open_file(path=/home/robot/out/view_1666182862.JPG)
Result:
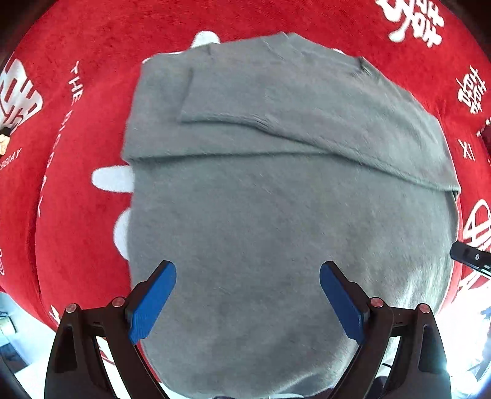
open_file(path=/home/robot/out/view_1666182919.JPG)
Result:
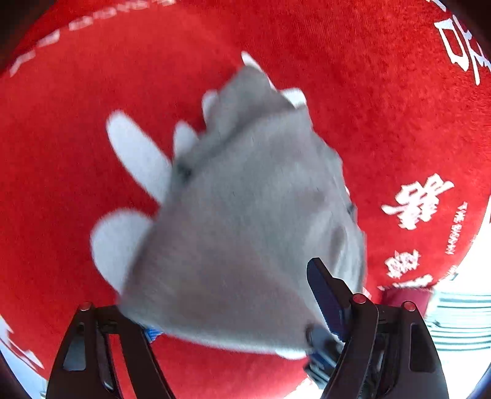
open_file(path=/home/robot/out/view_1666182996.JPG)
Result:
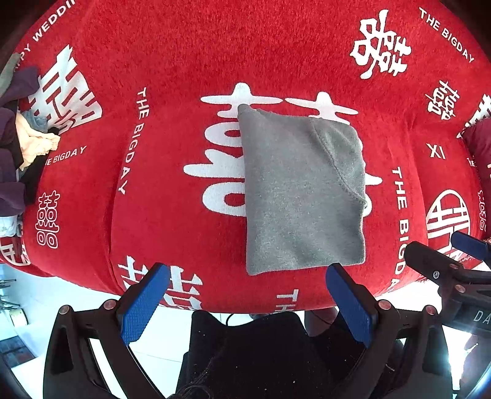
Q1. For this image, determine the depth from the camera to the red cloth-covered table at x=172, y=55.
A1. 0.289 meters

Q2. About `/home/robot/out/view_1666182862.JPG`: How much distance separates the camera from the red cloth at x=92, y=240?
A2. 0.148 meters

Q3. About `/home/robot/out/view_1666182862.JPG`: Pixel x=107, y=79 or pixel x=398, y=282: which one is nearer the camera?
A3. pixel x=398, y=282

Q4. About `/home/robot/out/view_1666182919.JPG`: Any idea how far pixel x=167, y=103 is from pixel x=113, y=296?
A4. 0.145 meters

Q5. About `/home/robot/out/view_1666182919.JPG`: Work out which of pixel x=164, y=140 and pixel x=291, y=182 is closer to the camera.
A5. pixel x=164, y=140

